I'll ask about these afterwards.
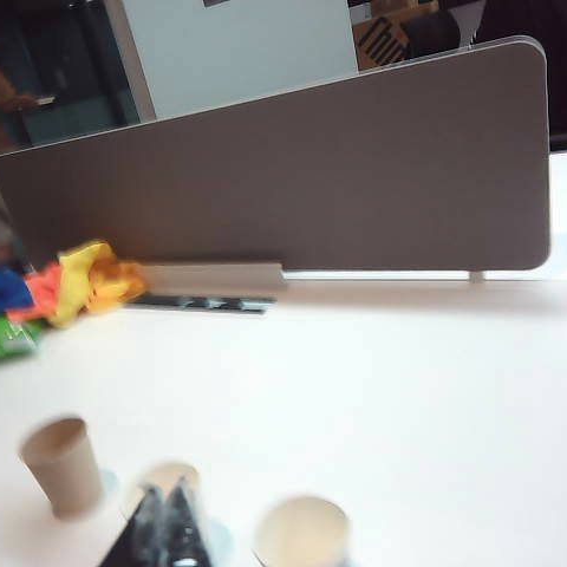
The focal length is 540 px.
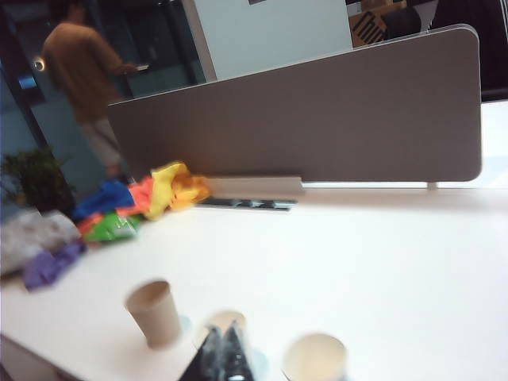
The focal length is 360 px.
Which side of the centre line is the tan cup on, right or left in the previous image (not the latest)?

left

